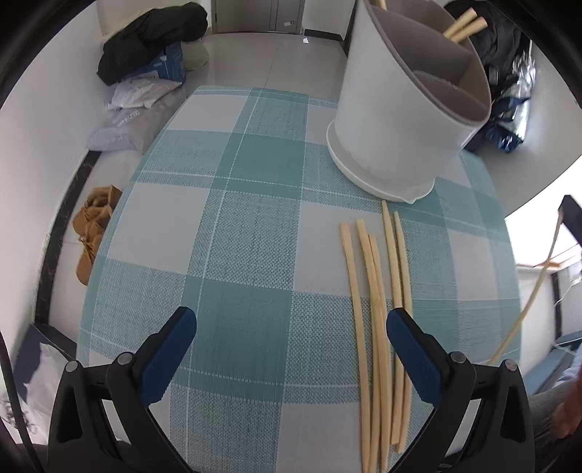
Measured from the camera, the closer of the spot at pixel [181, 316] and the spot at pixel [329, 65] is the spot at pixel [181, 316].
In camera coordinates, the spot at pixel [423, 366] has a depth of 67 mm.
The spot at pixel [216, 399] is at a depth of 112 mm.
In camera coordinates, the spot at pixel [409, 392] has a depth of 120 mm.
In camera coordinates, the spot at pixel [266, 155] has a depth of 185 mm.
